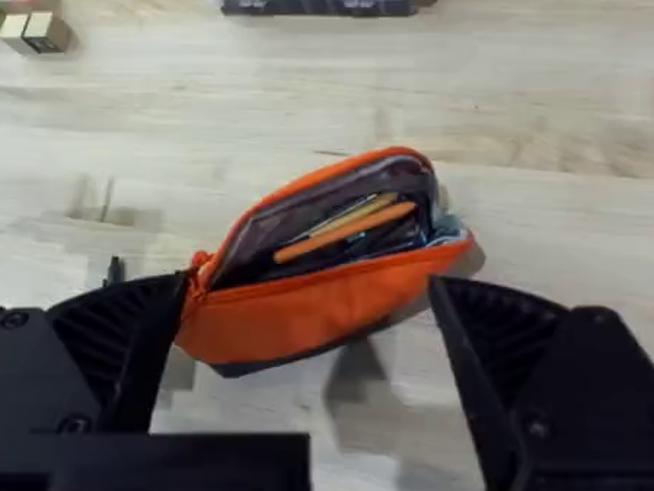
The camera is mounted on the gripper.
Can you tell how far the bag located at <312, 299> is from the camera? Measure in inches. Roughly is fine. Roughly 14 inches.
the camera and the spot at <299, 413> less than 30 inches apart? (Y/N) Y.
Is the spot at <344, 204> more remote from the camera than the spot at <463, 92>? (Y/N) N.
